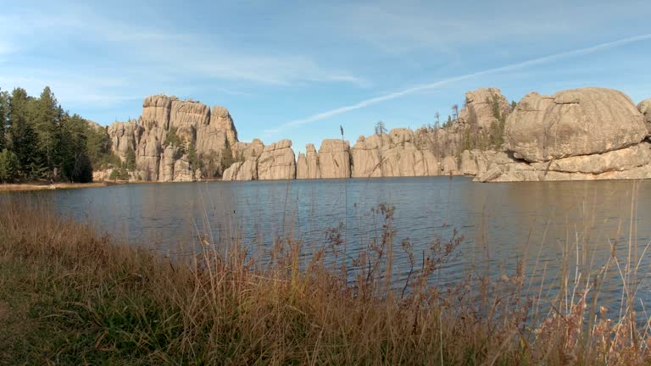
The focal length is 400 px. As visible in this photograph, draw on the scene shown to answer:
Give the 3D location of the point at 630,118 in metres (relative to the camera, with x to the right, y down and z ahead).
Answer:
(42.58, -9.06, 55.97)

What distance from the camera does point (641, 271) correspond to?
9.42 metres

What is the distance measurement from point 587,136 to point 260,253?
208 feet

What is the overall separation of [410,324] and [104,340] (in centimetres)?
258

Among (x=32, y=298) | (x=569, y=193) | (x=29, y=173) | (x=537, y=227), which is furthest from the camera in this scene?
(x=29, y=173)

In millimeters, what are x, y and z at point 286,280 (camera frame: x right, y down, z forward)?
(-411, 1022, 4180)

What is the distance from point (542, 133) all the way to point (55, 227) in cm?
6278

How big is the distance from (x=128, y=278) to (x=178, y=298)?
1.62 metres

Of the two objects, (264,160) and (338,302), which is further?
(264,160)

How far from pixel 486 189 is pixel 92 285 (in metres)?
43.7

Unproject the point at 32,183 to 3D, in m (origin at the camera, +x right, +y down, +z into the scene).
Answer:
(-37.74, 0.05, 51.62)

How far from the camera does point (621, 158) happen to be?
55.3 meters

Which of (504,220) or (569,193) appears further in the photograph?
(569,193)

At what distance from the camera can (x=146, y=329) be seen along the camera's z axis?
351cm

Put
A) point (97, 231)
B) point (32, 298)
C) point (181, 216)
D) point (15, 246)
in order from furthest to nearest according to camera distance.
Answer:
point (181, 216)
point (97, 231)
point (15, 246)
point (32, 298)

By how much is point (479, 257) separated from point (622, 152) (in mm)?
58931

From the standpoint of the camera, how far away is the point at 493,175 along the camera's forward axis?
62.9 m

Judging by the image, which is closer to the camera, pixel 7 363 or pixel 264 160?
pixel 7 363

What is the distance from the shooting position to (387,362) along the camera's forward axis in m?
2.83

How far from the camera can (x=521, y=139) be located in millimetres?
61281

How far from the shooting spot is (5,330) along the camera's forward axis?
11.3ft

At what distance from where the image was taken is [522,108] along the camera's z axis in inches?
2517

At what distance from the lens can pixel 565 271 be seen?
11.0ft
